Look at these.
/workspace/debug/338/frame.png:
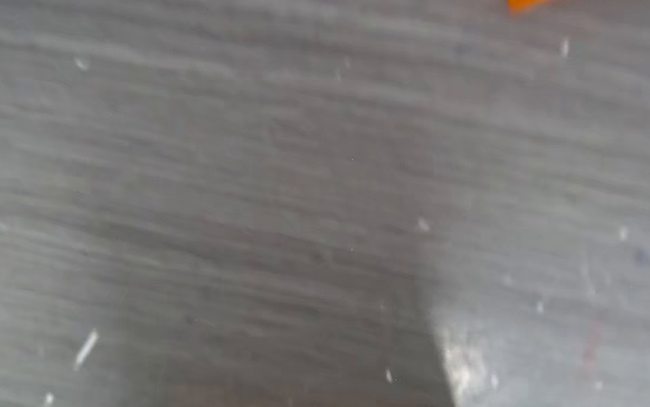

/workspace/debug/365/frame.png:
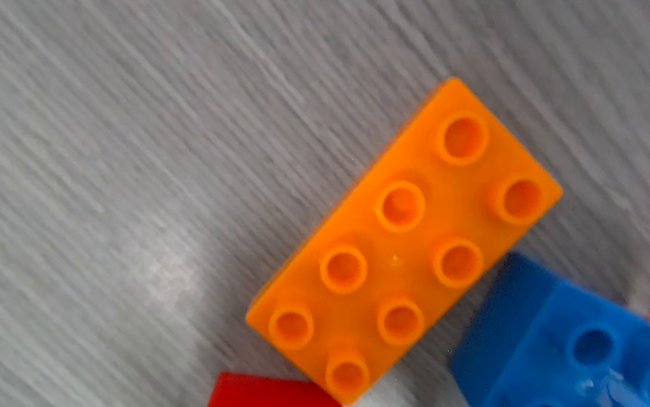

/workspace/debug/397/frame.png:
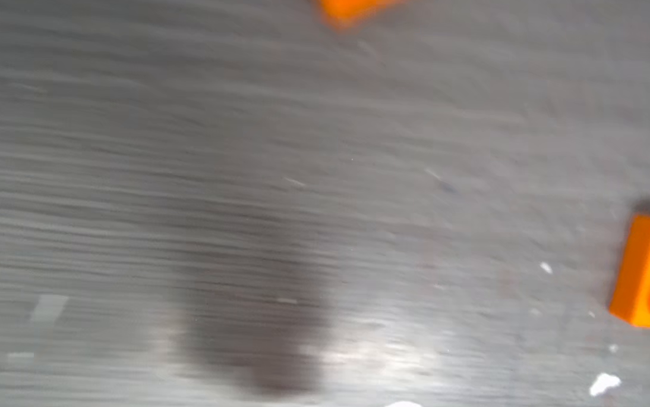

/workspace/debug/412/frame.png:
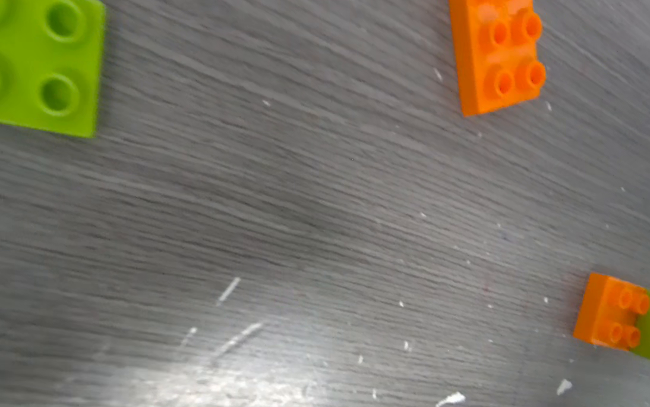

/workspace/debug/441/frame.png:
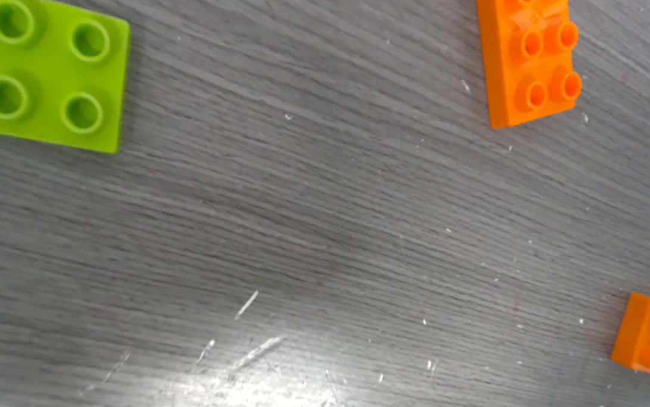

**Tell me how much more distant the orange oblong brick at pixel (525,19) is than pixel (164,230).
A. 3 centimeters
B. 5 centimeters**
A

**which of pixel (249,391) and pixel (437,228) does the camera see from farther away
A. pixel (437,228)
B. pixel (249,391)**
A

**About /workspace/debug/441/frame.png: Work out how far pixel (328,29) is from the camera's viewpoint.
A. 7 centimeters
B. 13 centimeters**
B

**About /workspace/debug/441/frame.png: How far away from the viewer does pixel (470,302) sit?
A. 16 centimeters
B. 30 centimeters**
A

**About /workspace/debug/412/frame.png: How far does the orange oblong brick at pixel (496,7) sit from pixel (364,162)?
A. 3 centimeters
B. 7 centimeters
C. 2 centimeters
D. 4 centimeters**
B

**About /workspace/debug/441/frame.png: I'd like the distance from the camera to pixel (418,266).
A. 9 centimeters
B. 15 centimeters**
B

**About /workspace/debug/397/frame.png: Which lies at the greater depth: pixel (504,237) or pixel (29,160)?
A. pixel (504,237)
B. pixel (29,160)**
A

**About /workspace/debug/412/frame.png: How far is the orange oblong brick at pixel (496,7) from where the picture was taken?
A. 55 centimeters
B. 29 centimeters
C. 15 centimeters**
C

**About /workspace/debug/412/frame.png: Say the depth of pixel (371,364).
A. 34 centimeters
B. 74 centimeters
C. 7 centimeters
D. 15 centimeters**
D

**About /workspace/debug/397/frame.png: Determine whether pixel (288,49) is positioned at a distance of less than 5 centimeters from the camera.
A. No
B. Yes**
A

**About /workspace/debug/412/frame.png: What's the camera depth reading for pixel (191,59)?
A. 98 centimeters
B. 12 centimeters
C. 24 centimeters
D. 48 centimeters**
B

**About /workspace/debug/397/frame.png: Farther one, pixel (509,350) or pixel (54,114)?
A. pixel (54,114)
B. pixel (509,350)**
B

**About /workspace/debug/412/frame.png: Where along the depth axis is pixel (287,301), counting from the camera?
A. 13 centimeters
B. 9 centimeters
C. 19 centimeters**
A

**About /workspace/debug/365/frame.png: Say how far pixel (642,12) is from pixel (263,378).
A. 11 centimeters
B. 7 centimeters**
A

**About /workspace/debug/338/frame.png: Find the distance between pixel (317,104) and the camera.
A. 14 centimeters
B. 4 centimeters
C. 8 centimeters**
C

